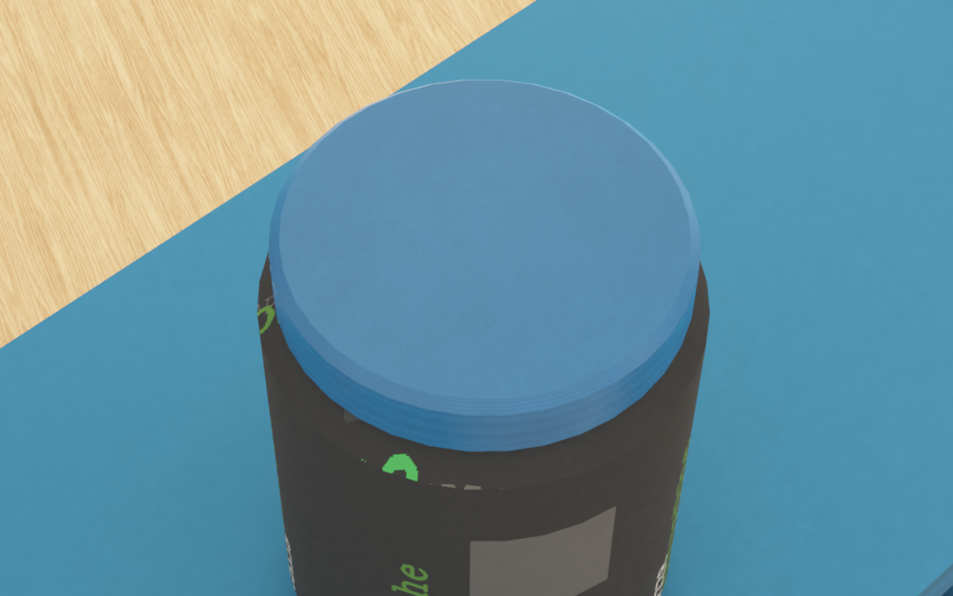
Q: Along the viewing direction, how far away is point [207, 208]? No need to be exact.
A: 267 centimeters.
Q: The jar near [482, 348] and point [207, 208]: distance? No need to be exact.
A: 235 centimeters.
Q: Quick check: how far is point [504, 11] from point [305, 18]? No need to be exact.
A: 28 centimeters.
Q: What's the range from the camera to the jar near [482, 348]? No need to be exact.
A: 35 centimeters.
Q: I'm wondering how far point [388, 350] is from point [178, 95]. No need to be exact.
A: 249 centimeters.
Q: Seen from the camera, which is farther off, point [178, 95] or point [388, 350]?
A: Point [178, 95].
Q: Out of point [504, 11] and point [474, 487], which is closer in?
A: Point [474, 487].
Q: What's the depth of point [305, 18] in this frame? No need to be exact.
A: 288 centimeters.
